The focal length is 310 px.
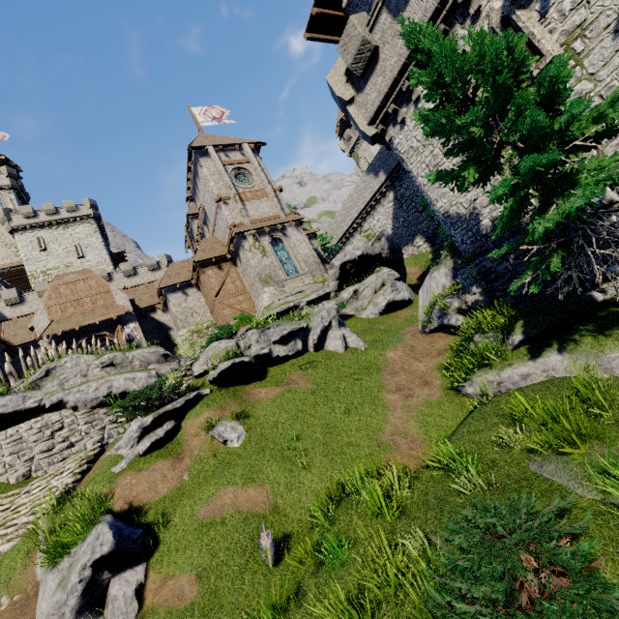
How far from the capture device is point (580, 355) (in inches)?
309

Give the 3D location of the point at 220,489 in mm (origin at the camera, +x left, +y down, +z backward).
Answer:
(2482, 5004, -8586)

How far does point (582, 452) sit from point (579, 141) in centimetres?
679

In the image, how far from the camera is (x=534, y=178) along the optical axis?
6.49m

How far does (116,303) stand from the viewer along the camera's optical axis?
25453 mm

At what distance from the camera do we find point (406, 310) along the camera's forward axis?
1998 centimetres

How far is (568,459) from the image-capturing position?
5.12m

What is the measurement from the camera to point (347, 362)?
13.9m

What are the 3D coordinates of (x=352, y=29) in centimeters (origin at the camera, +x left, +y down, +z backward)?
(-184, -1197, -1323)

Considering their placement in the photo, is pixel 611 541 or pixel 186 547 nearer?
pixel 611 541

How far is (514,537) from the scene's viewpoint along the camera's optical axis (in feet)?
12.3

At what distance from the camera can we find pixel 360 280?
23.1 m

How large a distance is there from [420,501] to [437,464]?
105 cm

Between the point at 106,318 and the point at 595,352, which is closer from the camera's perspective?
the point at 595,352

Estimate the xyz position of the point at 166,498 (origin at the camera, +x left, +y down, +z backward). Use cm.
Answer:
(408, 541, -886)

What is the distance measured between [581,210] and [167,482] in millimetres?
12366

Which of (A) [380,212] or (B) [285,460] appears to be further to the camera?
(A) [380,212]

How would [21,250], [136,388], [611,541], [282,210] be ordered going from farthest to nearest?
[21,250], [282,210], [136,388], [611,541]

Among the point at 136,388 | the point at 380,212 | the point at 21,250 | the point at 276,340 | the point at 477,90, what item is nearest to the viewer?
the point at 477,90

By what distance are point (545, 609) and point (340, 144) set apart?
72.1 metres

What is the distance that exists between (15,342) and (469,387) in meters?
31.5

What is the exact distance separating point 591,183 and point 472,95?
12.6 ft

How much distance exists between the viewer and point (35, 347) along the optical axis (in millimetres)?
24859
